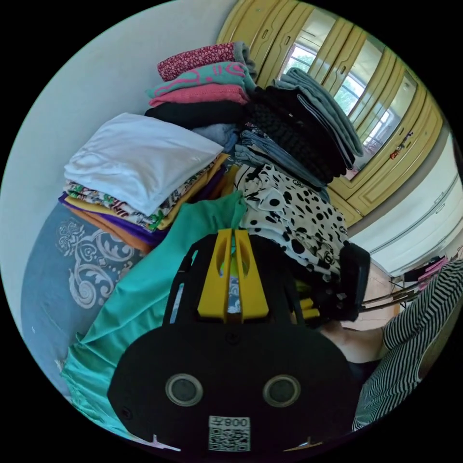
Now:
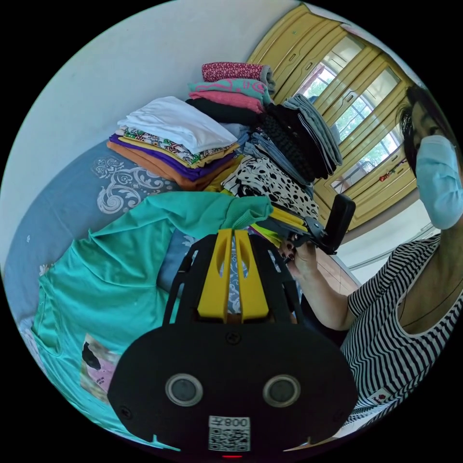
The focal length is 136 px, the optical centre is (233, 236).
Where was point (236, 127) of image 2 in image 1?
[218, 129]
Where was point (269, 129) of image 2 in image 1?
[264, 123]
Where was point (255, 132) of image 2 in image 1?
[245, 130]
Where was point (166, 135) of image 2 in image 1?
[104, 188]
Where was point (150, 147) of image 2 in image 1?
[96, 209]
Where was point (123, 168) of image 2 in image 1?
[84, 235]
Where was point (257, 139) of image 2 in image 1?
[249, 139]
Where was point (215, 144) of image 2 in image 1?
[189, 172]
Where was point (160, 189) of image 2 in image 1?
[132, 259]
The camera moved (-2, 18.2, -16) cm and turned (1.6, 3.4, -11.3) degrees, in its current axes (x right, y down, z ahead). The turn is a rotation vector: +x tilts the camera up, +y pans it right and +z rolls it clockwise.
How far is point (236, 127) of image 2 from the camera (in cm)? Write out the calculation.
Same point in image 1: (218, 129)
Lens distortion: too large to triangulate
Depth by eye ≈ 62.2 cm
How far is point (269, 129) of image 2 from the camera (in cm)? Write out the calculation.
Same point in image 1: (264, 123)
Lens distortion: too large to triangulate
Depth by eye ≈ 61.3 cm
